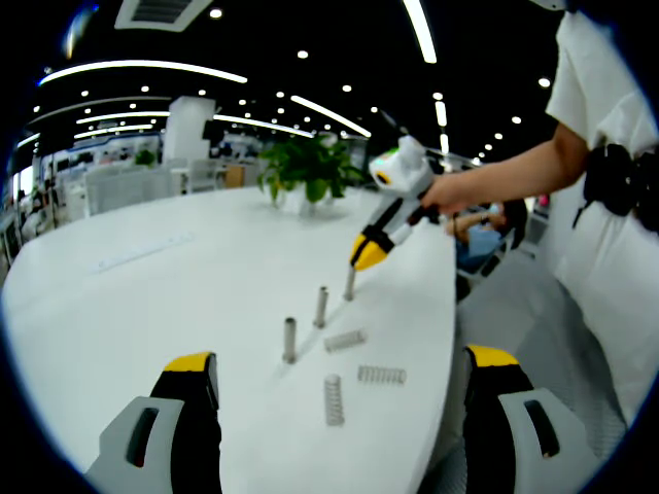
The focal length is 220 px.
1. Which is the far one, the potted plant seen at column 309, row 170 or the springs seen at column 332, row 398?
the potted plant
